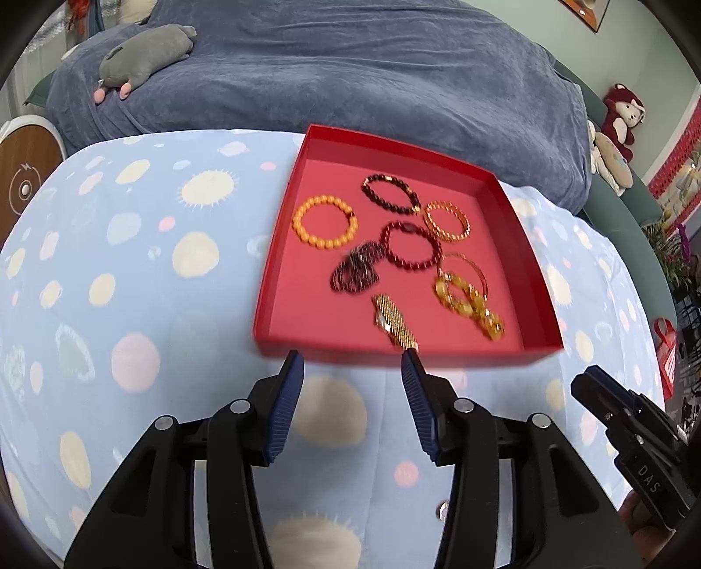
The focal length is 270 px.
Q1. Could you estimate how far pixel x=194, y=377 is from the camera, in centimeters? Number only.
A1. 15.6

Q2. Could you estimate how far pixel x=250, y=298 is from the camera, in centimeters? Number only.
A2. 19.6

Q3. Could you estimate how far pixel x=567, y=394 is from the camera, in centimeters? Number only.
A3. 20.3

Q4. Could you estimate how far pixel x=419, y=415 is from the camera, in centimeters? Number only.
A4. 8.8

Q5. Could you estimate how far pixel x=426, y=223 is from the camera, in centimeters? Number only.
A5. 27.8

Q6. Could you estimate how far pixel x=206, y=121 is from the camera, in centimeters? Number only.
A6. 58.6

